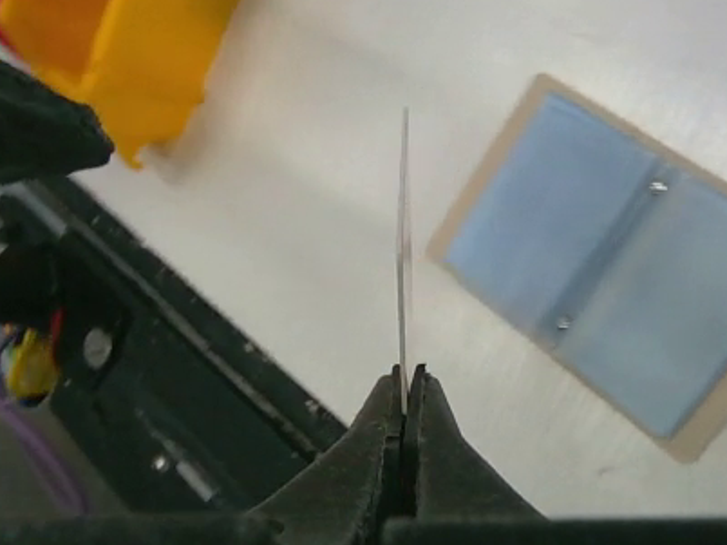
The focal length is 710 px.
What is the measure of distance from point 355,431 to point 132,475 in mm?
441

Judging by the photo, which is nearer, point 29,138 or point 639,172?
point 29,138

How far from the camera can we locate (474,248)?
1.130ft

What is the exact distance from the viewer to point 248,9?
0.459 meters

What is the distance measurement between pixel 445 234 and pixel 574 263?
0.072m

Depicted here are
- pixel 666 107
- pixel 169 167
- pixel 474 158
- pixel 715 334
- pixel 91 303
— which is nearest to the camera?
pixel 715 334

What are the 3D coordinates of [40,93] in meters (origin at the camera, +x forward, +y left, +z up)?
(0.133, 0.057, 0.032)

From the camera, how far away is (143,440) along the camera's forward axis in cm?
50.0

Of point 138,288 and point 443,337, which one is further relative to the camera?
point 138,288

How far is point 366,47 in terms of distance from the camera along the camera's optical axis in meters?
0.398

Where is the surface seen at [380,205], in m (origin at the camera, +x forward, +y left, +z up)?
(0.385, -0.010, 0.036)

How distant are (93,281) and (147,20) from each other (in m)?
0.202

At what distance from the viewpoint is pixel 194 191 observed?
48.2 centimetres

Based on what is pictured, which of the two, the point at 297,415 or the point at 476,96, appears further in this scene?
the point at 297,415

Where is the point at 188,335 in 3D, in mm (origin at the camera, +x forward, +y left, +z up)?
(478, 113, -42)

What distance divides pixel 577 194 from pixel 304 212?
168 millimetres

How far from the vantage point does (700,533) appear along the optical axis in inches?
1.24

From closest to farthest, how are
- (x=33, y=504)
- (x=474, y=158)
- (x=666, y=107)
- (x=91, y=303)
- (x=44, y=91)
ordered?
(x=44, y=91) → (x=666, y=107) → (x=474, y=158) → (x=91, y=303) → (x=33, y=504)

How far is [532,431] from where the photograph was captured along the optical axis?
0.322 m

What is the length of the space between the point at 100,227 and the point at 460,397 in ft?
1.069

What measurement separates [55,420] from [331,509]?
1.799 feet

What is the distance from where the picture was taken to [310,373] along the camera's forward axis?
1.341ft

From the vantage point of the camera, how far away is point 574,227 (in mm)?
312
